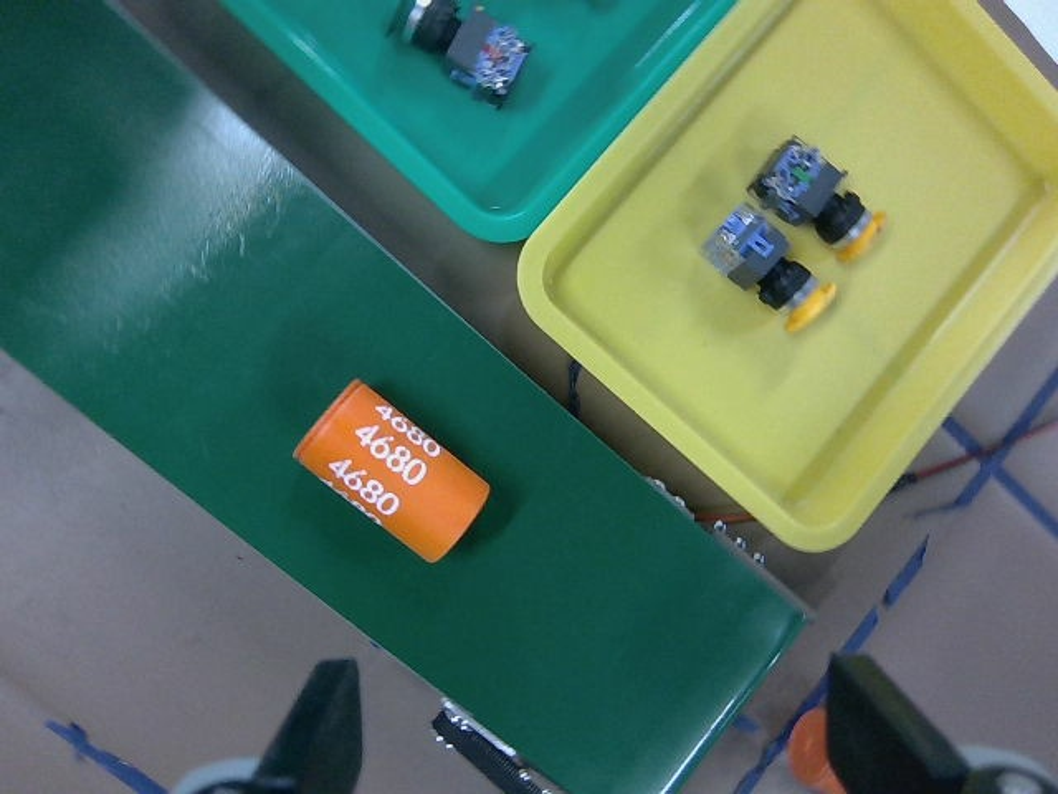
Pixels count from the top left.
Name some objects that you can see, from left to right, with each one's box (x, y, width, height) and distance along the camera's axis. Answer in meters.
green tray: [0, 2, 803, 792], 0.355 m
green tray: [225, 0, 509, 242], 0.456 m
orange round object: [294, 379, 195, 183], 0.344 m
yellow tray: [519, 0, 539, 551], 0.492 m
orange round object: [789, 708, 57, 86], 0.475 m
orange round object: [836, 212, 52, 51], 0.461 m

